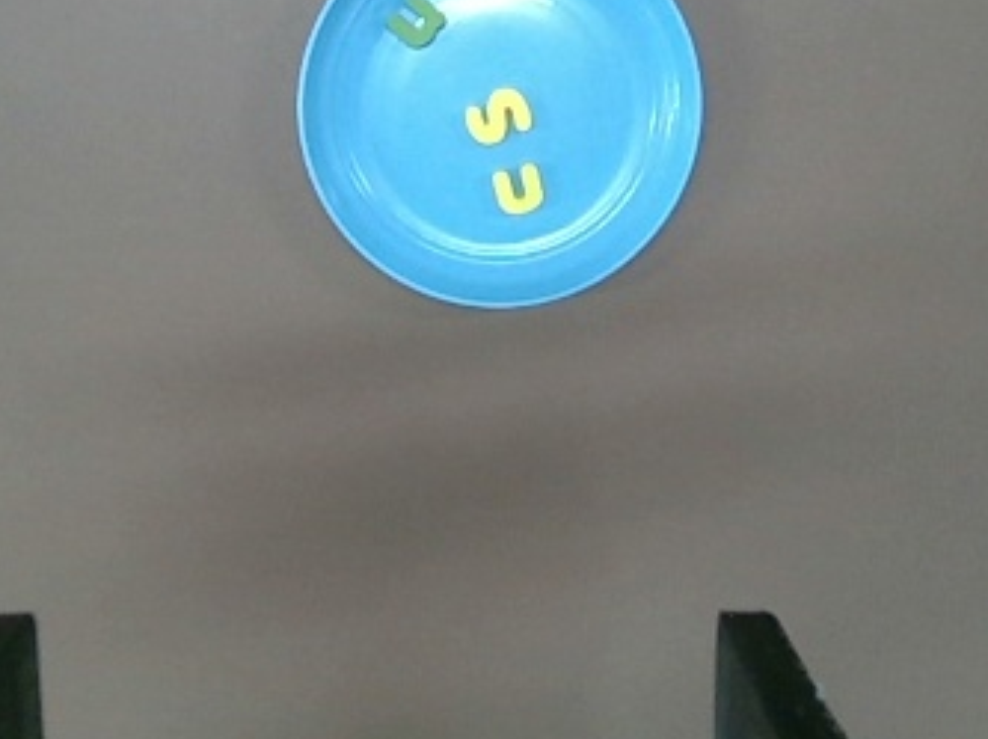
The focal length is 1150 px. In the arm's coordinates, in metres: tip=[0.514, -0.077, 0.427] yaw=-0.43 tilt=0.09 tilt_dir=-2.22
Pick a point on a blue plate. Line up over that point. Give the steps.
Blue plate: pixel (499, 78)
Going straight down, the gripper lands at: (449, 181)
Offset right in the picture ≈ 0.026 m
Offset up in the picture ≈ 0.051 m
Picture right, in the arm's axes = (cos(yaw), sin(yaw)) = (cos(-0.43), sin(-0.43)) = (0.909, -0.417)
Picture up, in the arm's axes = (-sin(yaw), cos(yaw)) = (0.417, 0.909)
Move = offset right × picture right + offset up × picture up = 0.026 × (0.909, -0.417) + 0.051 × (0.417, 0.909) = (0.045, 0.036) m
Target = tip + move = (0.514, -0.077) + (0.045, 0.036) = (0.559, -0.041) m
Length of the move = √(0.045² + 0.036²) = 0.058 m
Lined up already (within 0.02 m)? 0.058 ≥ 0.02, so no
